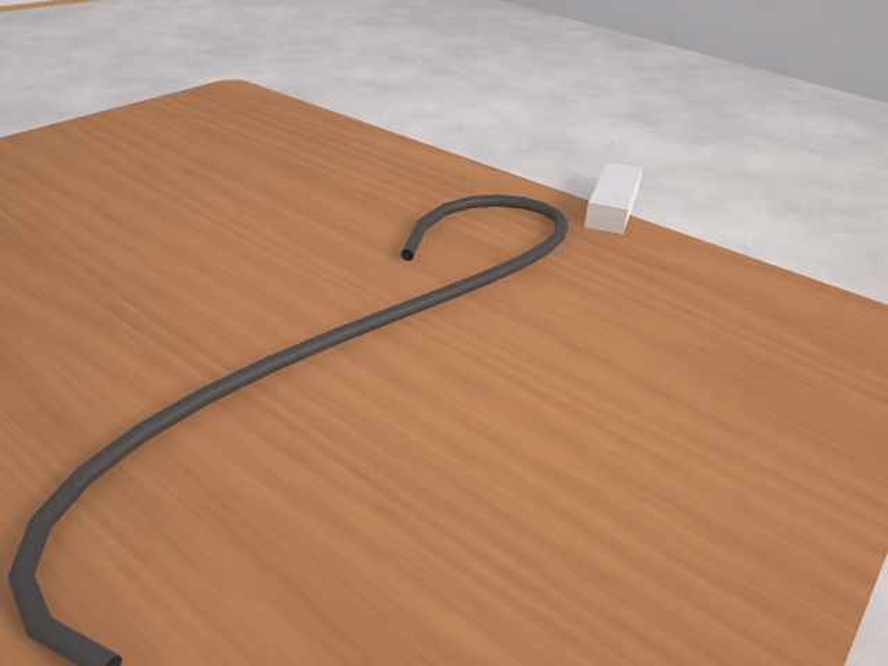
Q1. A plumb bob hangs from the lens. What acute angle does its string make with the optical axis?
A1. 54°.

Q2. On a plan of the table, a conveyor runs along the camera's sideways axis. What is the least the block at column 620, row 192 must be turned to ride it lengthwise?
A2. 70°.

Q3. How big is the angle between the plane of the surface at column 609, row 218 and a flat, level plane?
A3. 90°.

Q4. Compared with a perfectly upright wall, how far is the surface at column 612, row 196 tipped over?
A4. 90°.

